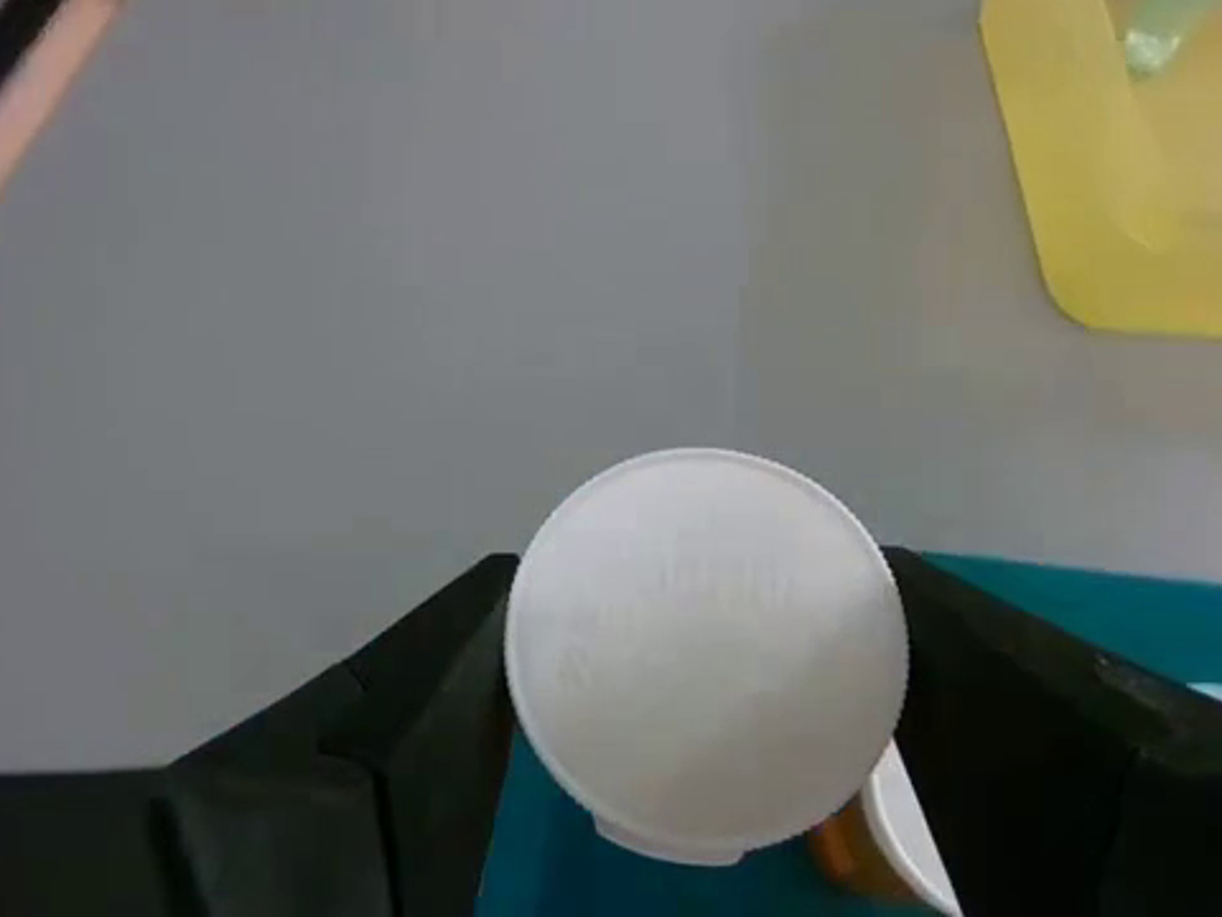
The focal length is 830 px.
The real-world width of the white cap @ (709, 648) is close to 0.044 m.
In camera coordinates, the white cap @ (709, 648) has a depth of 0.092 m.
